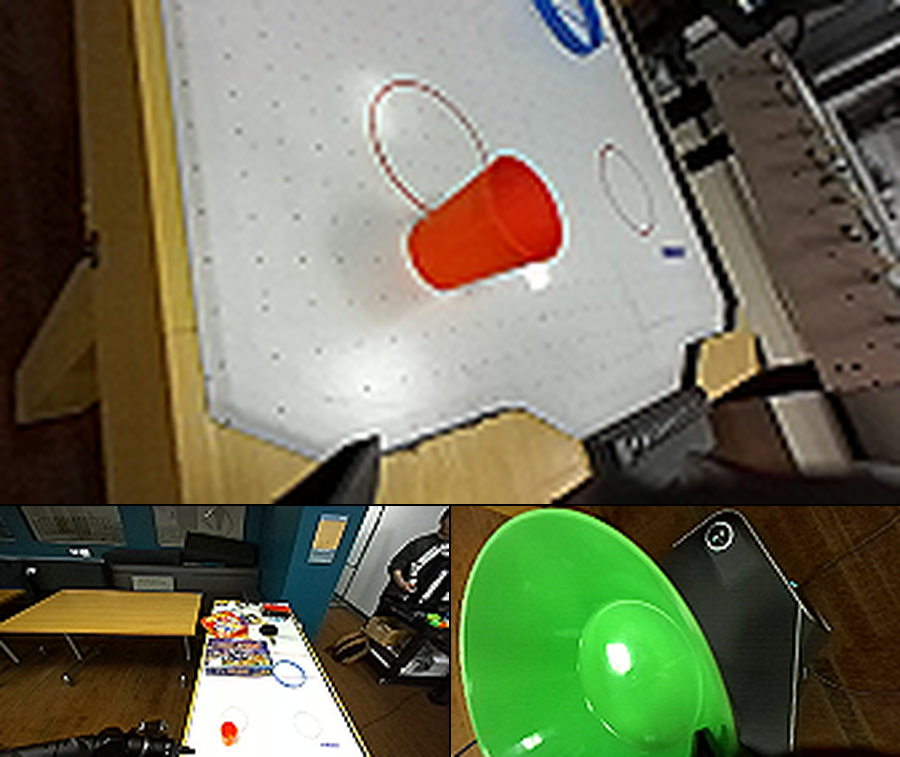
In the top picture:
Width of the orange cup at (490, 233) please.
A. 29 millimeters
B. 55 millimeters
Answer: B.
I'd like the real length of the orange cup at (490, 233), please.
A. 166 millimeters
B. 60 millimeters
C. 100 millimeters
Answer: C.
